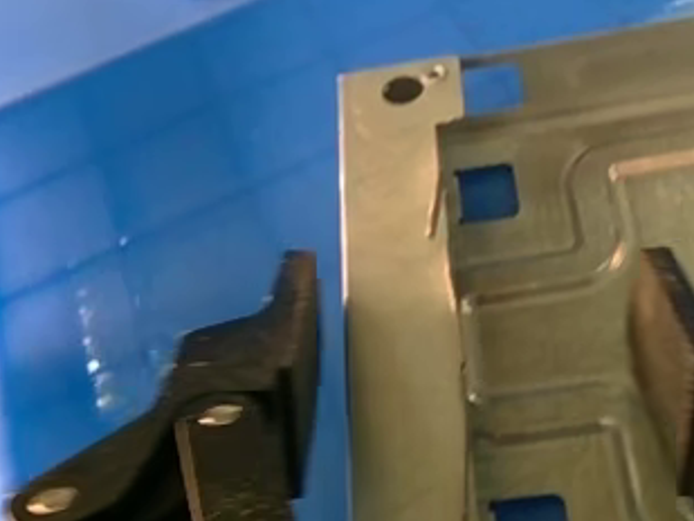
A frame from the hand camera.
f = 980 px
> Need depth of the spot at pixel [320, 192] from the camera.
The camera is 0.223 m from the spot at pixel [320, 192].
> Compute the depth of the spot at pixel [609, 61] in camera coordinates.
The spot at pixel [609, 61] sits about 0.192 m away.
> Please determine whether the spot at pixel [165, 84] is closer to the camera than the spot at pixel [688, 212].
no
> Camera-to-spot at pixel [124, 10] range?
Somewhere near 0.254 m.
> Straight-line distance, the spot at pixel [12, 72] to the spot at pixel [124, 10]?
Just about 0.033 m.
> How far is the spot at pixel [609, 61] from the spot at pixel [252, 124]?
roughly 0.089 m
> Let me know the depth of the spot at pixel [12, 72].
I'd say 0.257 m.
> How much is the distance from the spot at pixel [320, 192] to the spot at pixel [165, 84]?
Estimated: 0.059 m.
